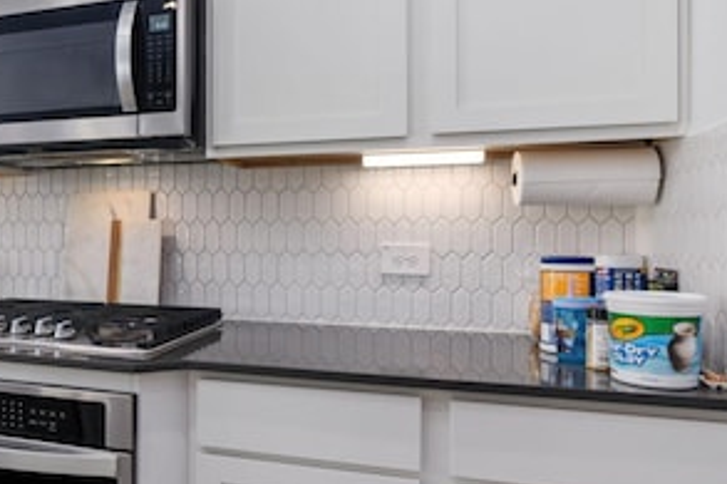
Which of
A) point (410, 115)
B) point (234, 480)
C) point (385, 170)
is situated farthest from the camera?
point (385, 170)

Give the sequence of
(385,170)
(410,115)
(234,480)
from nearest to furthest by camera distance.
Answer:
(234,480)
(410,115)
(385,170)

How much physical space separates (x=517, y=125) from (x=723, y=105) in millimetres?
376

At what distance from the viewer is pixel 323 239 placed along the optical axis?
203 cm

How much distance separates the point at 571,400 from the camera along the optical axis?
134 centimetres

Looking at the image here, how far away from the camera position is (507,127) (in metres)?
1.66

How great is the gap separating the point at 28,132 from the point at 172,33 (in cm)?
51

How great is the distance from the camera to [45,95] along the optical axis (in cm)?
169

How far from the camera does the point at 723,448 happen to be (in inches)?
51.6

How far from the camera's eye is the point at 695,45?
1609 mm

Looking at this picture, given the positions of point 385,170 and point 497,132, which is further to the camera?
point 385,170

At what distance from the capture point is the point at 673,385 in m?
1.35

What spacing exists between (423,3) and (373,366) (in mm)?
892

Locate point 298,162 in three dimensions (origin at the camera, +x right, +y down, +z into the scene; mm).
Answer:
(-213, -237, 1969)

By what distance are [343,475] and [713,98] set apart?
3.49ft

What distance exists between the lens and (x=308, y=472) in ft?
4.61

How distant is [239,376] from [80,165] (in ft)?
3.48

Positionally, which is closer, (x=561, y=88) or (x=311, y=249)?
(x=561, y=88)

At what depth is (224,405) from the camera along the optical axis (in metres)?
1.44

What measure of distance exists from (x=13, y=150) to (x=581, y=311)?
157cm

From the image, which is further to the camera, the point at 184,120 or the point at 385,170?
the point at 385,170

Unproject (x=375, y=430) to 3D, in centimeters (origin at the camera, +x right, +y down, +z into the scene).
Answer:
(1, 39, 139)

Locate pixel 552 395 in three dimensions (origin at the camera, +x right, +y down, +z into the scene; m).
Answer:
(0.32, 0.29, 1.33)
